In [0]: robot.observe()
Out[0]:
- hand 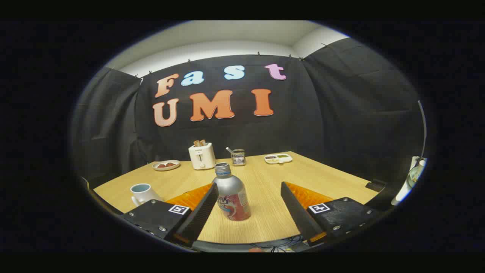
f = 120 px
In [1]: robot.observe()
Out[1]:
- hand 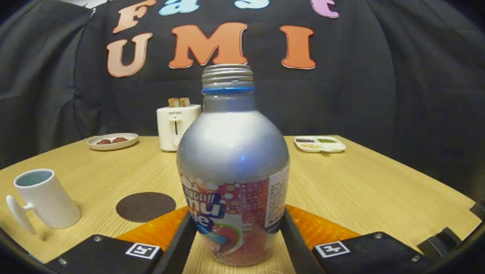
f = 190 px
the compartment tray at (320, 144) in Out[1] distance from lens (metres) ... 0.585
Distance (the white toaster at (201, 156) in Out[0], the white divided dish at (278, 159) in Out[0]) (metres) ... 0.443
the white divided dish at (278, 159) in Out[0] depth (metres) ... 0.680
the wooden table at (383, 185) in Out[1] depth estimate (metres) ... 0.297
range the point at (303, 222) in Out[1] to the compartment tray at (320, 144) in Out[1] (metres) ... 0.517
